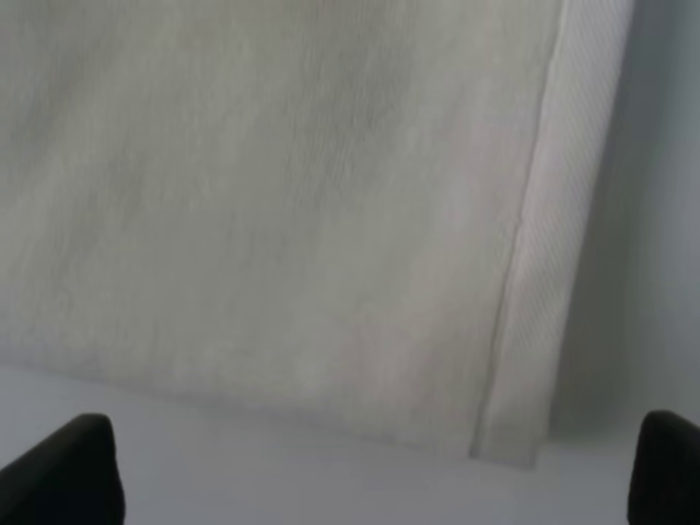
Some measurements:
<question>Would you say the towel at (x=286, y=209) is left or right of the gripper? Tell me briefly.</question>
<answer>Should be left.</answer>
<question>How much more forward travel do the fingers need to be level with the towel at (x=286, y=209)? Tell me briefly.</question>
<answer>Estimated 99 millimetres.</answer>
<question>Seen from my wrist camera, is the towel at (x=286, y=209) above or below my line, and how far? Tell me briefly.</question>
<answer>12 millimetres up.</answer>
